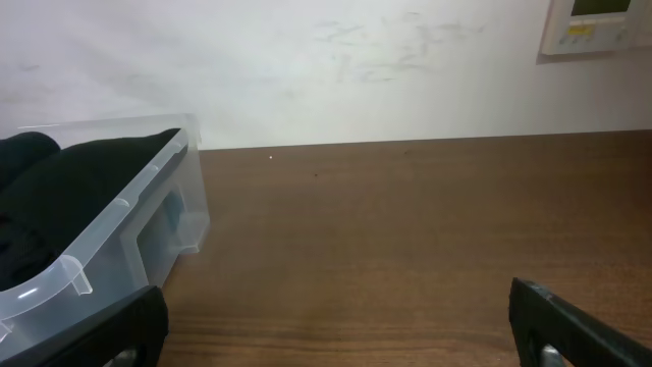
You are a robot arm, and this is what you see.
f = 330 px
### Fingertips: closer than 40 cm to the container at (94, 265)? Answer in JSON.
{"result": true}

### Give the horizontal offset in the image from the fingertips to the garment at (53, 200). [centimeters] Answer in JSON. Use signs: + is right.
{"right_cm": -19.2}

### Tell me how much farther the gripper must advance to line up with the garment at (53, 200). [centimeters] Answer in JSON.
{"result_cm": 13.2}

